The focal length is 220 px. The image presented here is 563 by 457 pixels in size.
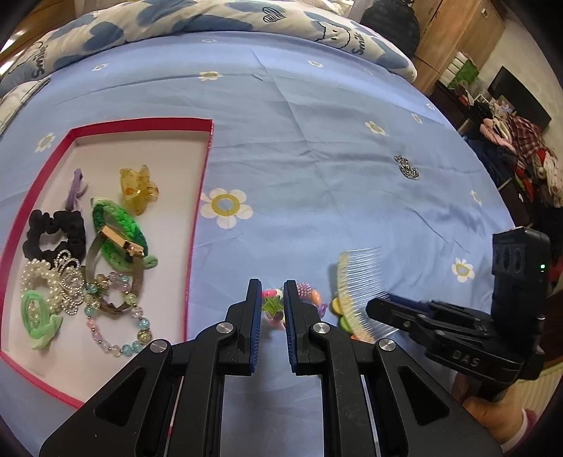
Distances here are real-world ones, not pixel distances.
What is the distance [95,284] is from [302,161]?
0.245 meters

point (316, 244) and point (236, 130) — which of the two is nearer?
point (316, 244)

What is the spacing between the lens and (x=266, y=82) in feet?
1.097

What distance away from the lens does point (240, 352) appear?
2.75 inches

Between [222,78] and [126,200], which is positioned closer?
[126,200]

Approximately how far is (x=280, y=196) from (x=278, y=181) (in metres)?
0.021

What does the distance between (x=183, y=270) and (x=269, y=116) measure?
0.239 meters

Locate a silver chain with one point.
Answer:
(407, 168)

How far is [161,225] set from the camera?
0.559 feet

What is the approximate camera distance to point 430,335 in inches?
3.96

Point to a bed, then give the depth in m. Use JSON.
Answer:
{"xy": [316, 148], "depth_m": 0.267}

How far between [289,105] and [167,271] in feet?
0.983

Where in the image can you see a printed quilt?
(210, 17)

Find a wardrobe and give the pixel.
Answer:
[454, 31]

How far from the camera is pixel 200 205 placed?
0.619 ft

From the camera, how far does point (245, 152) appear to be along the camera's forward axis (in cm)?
23.6

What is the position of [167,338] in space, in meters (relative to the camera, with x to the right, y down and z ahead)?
(-0.073, 0.075, 0.127)

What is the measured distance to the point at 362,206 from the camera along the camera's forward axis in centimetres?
23.4

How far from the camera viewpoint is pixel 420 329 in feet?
0.368

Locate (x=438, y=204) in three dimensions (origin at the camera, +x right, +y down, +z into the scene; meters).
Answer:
(0.279, -0.045, 0.282)
